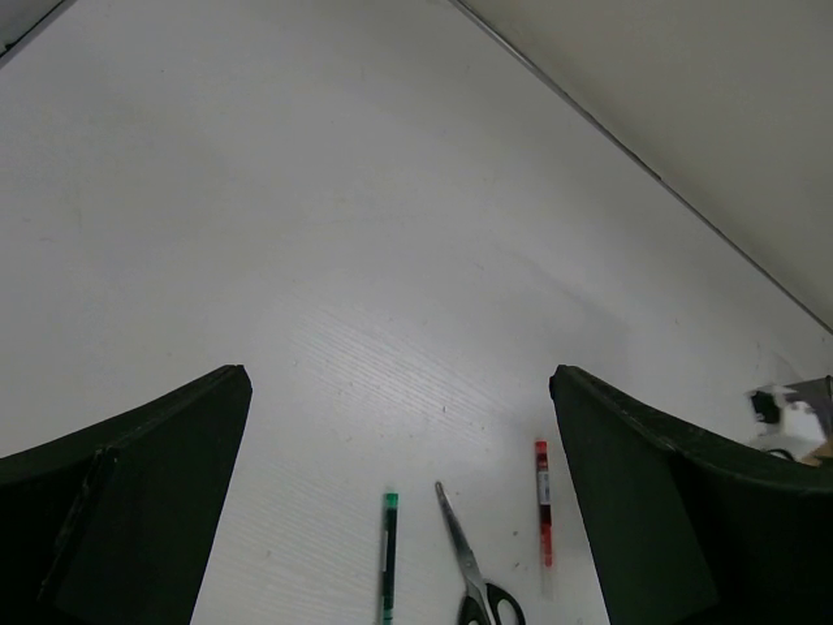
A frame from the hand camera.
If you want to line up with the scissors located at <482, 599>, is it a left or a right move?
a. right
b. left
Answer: a
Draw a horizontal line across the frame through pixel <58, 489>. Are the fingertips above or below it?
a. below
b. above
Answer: b
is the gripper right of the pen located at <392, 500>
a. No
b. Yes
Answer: b
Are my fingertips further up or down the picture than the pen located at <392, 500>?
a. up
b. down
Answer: a
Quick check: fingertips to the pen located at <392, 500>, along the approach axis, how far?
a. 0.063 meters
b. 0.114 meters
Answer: a
